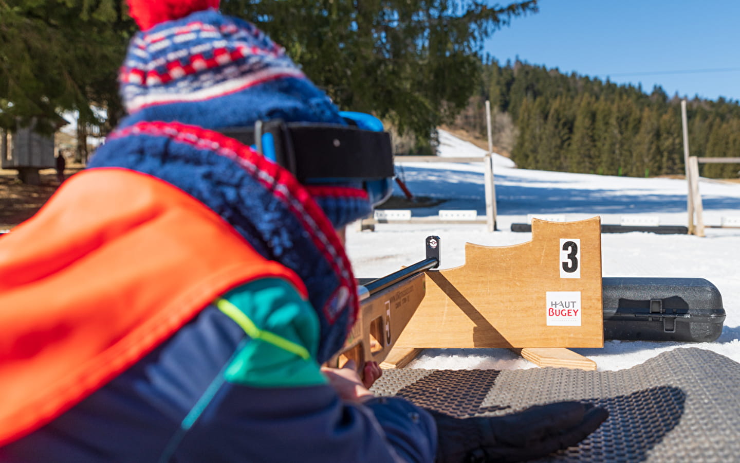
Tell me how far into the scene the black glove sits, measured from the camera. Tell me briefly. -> Close to 100.6 cm.
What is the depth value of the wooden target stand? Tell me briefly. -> Roughly 161.9 cm.
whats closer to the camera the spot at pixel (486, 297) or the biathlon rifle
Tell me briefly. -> The biathlon rifle is nearer the lens.
